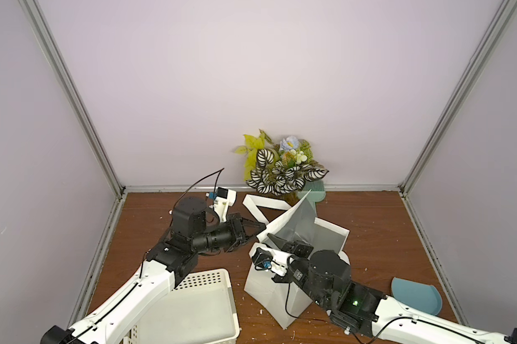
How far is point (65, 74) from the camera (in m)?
0.88
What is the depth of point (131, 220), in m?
1.15
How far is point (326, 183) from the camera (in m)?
1.25
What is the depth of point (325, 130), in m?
1.06
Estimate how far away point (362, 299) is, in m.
0.55
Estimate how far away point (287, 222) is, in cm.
78.5
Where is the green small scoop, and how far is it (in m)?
(316, 193), 1.212 m
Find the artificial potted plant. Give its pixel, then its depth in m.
(283, 168), 0.947 m
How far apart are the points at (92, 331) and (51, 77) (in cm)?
78.8
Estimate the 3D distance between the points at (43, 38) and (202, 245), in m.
0.71
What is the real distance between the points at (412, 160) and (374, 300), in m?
0.82
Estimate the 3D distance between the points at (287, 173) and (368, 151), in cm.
40.6
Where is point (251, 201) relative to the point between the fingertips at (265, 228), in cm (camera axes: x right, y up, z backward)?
-3.3, 6.6, -3.6
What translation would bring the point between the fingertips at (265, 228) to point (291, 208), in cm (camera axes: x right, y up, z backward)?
6.9, 4.7, -4.6
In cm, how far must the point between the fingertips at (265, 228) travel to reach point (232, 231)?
10.5
